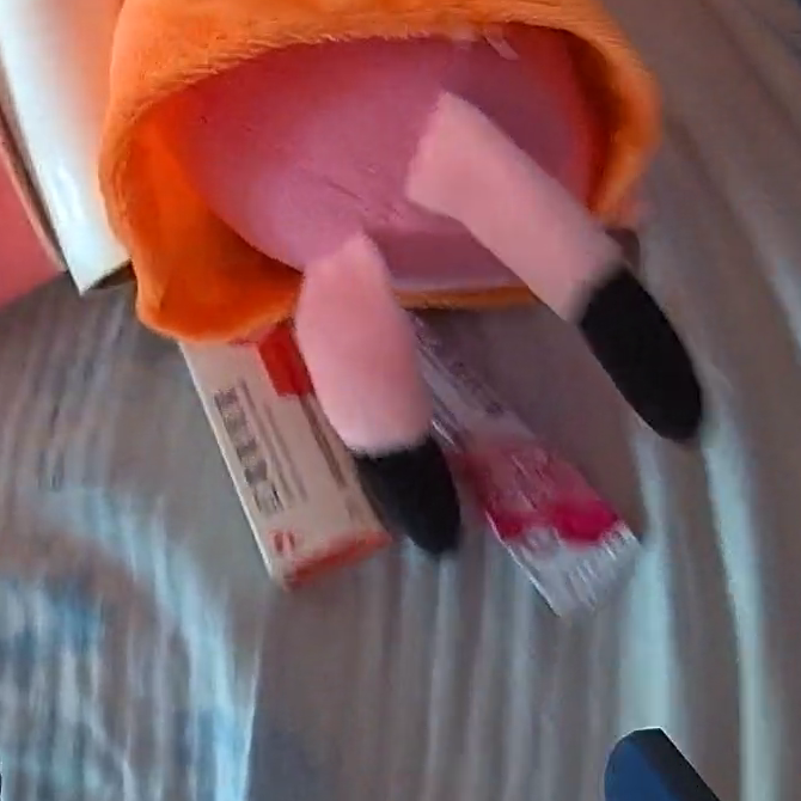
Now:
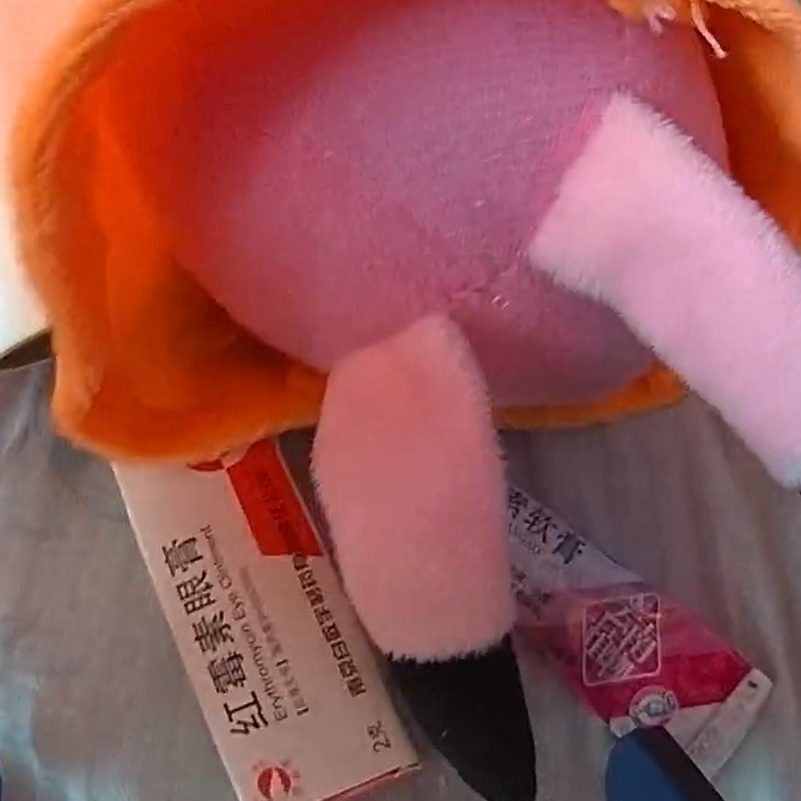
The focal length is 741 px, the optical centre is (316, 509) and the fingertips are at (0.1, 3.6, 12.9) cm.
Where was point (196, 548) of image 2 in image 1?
[235, 394]
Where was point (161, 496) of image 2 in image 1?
[213, 363]
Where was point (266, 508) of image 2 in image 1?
[280, 365]
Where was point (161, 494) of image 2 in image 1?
[213, 361]
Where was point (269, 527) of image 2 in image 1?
[283, 377]
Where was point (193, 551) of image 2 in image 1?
[233, 396]
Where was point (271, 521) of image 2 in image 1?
[284, 373]
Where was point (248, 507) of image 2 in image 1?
[269, 365]
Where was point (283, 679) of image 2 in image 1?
[292, 476]
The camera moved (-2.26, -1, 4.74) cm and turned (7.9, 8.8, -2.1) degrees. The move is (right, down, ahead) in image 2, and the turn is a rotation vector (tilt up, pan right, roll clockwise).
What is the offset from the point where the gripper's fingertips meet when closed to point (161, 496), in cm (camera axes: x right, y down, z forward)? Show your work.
In image 1: (213, 363)
Lens distortion: small
With the camera's turn undone = (213, 363) rotated by (-7.9, -8.8, 2.1) degrees = (100, 458)
Parallax in x = 100 − 161 = -61 px
Pixels from centre = 100 − 316 = -216 px
Depth = (focal length × move right − pixels from centre × move ahead) ÷ parallax = (741 × (-2.26) − (-216) × 4.74) ÷ (-61) = (-1674.66 − (-1023.84)) ÷ (-61) = -650.82 ÷ (-61) = 10.7 cm
Right of the camera = (x − centre x) × depth ÷ focal length = (161 − 316) × 10.7 ÷ 741 = -2.2 cm
Down from the camera = (y − centre y) × depth ÷ focal length = (496 − 509) × 10.7 ÷ 741 = -0.2 cm
Offset = (right, down, depth) − fingertips = (-2.2, -0.2, 10.7) − (0.1, 3.6, 12.9) = (-2.3, -3.8, -2.2) cm
Is that point where the fingertips would close? no
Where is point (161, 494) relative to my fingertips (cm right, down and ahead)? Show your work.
In image 1: (213, 361)
Lens distortion: small
With the camera's turn undone = (213, 361) rotated by (-7.9, -8.8, 2.1) degrees = (100, 456)
Parallax in x = 100 − 161 = -61 px
Pixels from centre = 100 − 316 = -216 px
Depth = (focal length × move right − pixels from centre × move ahead) ÷ parallax = (741 × (-2.26) − (-216) × 4.74) ÷ (-61) = (-1674.66 − (-1023.84)) ÷ (-61) = -650.82 ÷ (-61) = 10.7 cm
Right of the camera = (x − centre x) × depth ÷ focal length = (161 − 316) × 10.7 ÷ 741 = -2.2 cm
Down from the camera = (y − centre y) × depth ÷ focal length = (494 − 509) × 10.7 ÷ 741 = -0.2 cm
Offset = (right, down, depth) − fingertips = (-2.2, -0.2, 10.7) − (0.1, 3.6, 12.9) = (-2.3, -3.8, -2.2) cm
Is that point where the fingertips would close? no
